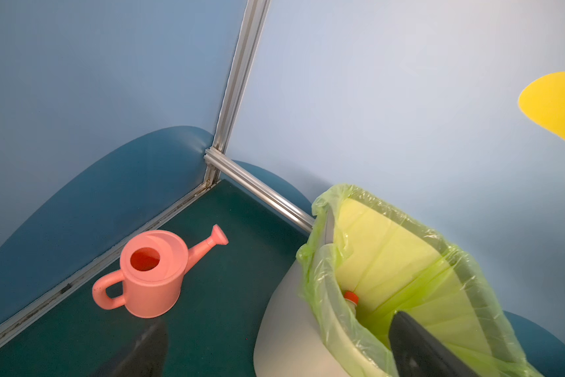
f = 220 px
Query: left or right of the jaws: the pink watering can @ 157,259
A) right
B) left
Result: B)
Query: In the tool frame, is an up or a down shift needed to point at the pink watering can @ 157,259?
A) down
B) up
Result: A)
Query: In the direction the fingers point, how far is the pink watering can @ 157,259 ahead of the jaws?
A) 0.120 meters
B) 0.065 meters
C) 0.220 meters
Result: C)
